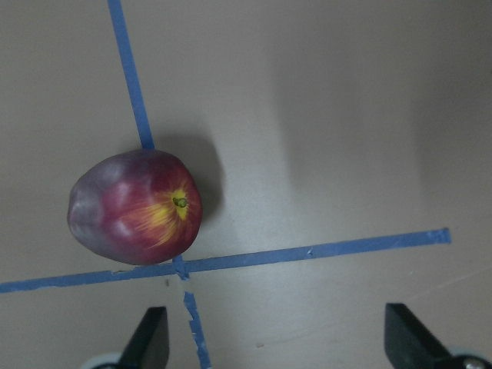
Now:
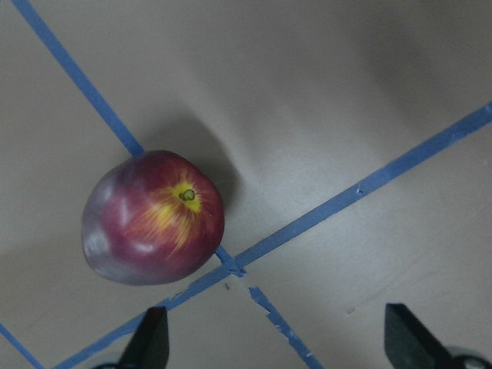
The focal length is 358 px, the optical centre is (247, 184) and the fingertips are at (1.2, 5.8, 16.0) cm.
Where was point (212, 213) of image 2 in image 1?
[192, 223]
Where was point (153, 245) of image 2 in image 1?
[140, 235]
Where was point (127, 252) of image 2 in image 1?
[115, 231]
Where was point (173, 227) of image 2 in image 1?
[162, 227]
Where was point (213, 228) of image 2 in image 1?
[189, 237]
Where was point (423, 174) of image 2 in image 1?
[363, 262]
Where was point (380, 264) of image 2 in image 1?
[300, 317]
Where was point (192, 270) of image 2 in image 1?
[155, 263]
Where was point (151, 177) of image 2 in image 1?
[159, 178]
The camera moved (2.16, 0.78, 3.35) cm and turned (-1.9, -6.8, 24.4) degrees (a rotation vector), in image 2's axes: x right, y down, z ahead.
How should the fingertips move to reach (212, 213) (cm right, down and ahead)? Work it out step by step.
Match in image 1: (192, 223)
Lens distortion: small
Corrected for the turn = (192, 223) rotated by (1.9, 6.8, -24.4) degrees = (252, 221)
Shift in x = 252 - 212 = 40 px
Pixels from centre = 252 - 247 = 5 px
Depth = (focal length * move right - pixels from centre * move ahead) / shift = (358 * 2.16 - 5 * 3.35) / 40 = (773.28 - 16.75) / 40 = 756.53 / 40 = 18.9 cm
Right of the camera = (x - centre x) * depth / focal length = (212 - 247) * 18.9 / 358 = -1.8 cm
Down from the camera = (y - centre y) * depth / focal length = (213 - 184) * 18.9 / 358 = 1.5 cm
From the fingertips = (right, down, depth) - fingertips = (-1.8, 1.5, 18.9) - (1.2, 5.8, 16.0) = (-3.0, -4.3, 2.9) cm
Between the fingers? no
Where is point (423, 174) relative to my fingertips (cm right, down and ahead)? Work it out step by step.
Match in image 1: (363, 262)
Lens distortion: small
Corrected for the turn = (363, 262) rotated by (1.9, 6.8, -24.4) degrees = (431, 187)
Shift in y = 187 - 174 = 13 px
Pixels from centre = 187 - 184 = 3 px
Depth = (focal length * move down - pixels from centre * move ahead) / shift = (358 * 0.78 - 3 * 3.35) / 13 = (279.24 - 10.05) / 13 = 269.19 / 13 = 20.7 cm
Right of the camera = (x - centre x) * depth / focal length = (423 - 247) * 20.7 / 358 = 10.2 cm
Down from the camera = (y - centre y) * depth / focal length = (174 - 184) * 20.7 / 358 = -0.6 cm
From the fingertips = (right, down, depth) - fingertips = (10.2, -0.6, 20.7) - (1.2, 5.8, 16.0) = (9.0, -6.4, 4.7) cm
Between the fingers? no
